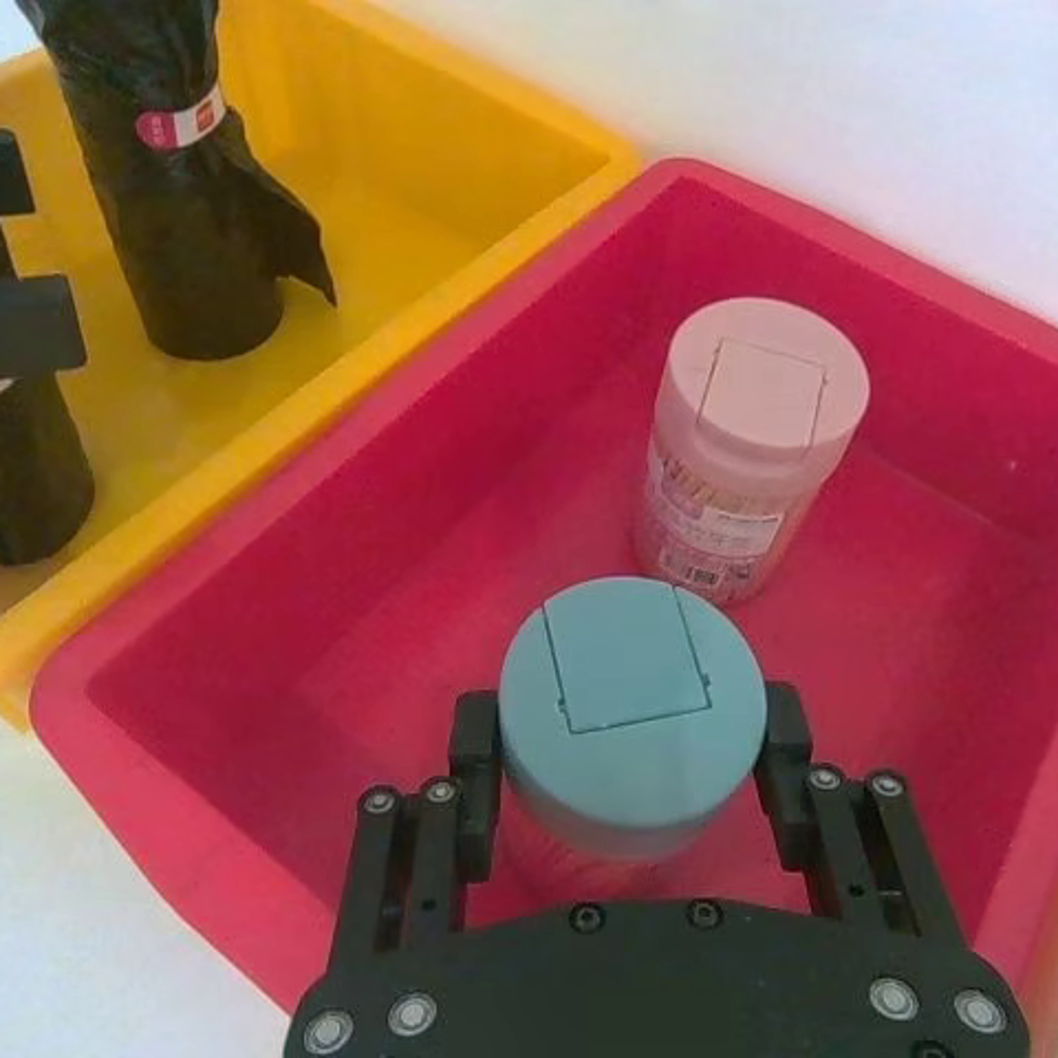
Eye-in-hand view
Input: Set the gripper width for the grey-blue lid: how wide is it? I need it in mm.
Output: 47 millimeters
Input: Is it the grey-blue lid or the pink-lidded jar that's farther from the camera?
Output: the pink-lidded jar
